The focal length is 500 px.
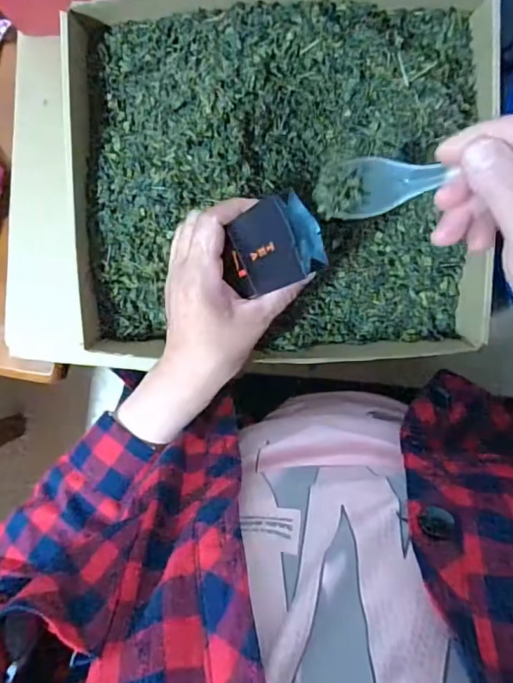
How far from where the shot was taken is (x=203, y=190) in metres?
0.39

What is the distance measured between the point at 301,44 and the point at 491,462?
315 mm

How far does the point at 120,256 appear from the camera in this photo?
0.41 m

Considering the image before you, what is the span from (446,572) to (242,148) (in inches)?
12.09

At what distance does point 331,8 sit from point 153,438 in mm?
349

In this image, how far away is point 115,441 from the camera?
355mm

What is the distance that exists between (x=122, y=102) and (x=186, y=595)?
36.5 cm

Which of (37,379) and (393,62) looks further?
(37,379)

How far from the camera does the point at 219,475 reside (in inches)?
12.09

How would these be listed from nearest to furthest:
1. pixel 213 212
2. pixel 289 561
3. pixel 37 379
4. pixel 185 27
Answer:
pixel 289 561, pixel 213 212, pixel 185 27, pixel 37 379

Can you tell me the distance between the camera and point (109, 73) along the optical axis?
0.40 meters

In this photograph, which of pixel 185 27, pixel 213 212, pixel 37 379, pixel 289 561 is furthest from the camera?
pixel 37 379

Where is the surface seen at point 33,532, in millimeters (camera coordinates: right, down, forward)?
(-153, 131, 350)

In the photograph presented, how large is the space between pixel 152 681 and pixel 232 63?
37.1cm

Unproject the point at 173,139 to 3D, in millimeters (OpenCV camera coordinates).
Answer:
(-64, -155, 372)

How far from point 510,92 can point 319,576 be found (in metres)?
0.41

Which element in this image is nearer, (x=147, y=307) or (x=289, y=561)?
(x=289, y=561)

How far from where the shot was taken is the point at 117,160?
392 millimetres

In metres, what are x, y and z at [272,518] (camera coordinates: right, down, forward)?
(0.008, 0.093, 0.275)

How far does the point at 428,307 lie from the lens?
1.420 ft

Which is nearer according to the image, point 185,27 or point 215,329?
point 215,329

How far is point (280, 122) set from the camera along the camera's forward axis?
0.39 meters

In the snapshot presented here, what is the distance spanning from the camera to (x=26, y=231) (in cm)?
47.3
